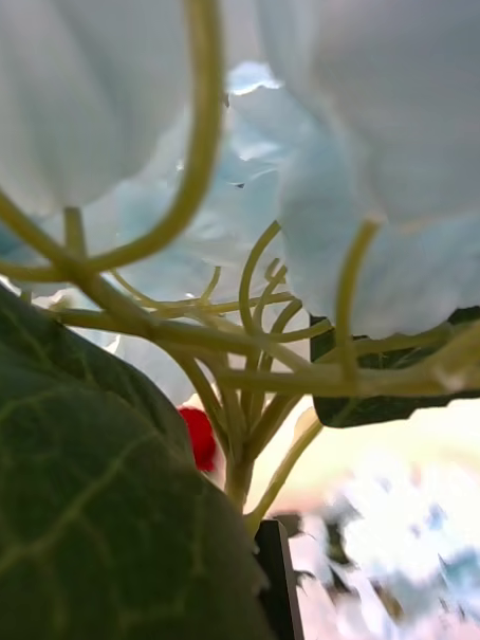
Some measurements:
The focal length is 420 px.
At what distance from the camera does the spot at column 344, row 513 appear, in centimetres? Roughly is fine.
35
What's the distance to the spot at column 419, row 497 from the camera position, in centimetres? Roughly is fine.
33
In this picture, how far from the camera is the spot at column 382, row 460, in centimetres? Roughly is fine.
35
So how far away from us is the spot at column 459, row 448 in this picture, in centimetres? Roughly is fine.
33
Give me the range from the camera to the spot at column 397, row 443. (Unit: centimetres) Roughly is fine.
35
